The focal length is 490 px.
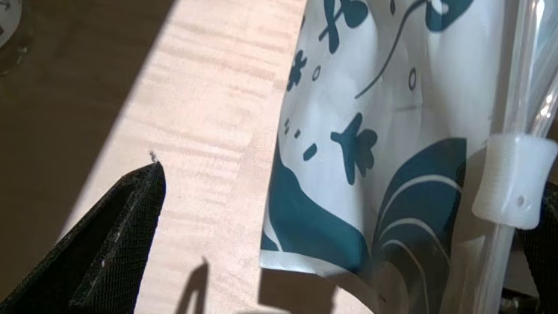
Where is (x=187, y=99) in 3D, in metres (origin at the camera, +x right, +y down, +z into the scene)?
(-0.054, -0.034, 0.299)

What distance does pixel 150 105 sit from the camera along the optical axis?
296mm

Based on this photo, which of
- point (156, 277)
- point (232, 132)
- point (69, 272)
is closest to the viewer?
point (69, 272)

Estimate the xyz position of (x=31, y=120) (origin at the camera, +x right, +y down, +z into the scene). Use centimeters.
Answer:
(-14.2, -2.0, 29.0)

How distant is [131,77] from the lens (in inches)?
11.92

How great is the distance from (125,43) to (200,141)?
3.16 inches

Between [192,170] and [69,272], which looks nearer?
[69,272]

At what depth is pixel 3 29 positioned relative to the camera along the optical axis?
0.897ft

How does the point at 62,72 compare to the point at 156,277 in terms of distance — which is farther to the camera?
the point at 62,72

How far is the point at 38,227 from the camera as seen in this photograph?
0.27 meters

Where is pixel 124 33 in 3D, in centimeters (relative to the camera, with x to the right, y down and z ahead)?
(-9.5, -7.6, 31.4)

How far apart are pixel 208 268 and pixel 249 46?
0.459 feet

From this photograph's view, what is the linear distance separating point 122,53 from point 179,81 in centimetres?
4.0

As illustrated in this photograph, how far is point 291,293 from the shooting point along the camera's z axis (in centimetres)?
26.1

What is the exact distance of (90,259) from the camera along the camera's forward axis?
0.09 meters

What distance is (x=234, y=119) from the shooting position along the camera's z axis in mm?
296

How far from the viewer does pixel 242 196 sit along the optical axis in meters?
0.28

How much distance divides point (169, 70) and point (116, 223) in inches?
8.67

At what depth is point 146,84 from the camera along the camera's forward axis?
30.1 cm

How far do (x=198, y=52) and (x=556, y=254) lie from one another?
25.5cm

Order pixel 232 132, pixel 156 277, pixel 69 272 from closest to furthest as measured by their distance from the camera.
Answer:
pixel 69 272
pixel 156 277
pixel 232 132

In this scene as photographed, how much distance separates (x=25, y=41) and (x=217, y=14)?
11.4 cm

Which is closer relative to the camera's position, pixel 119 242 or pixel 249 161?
pixel 119 242
